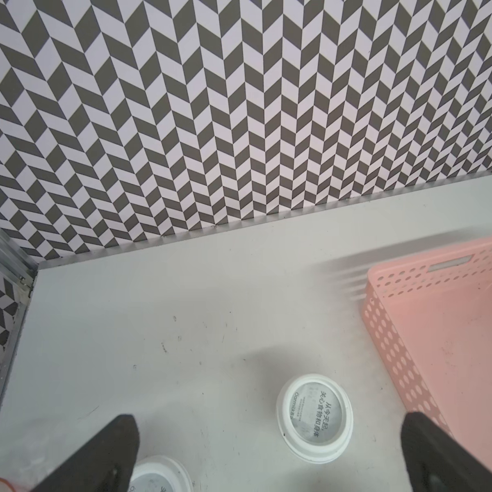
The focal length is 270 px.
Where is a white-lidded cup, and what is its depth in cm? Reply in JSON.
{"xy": [313, 404], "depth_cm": 26.8}
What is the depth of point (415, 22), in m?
0.362
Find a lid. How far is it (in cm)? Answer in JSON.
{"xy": [160, 474], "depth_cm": 22.7}
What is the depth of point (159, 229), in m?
0.503
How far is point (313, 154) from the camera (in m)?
0.467
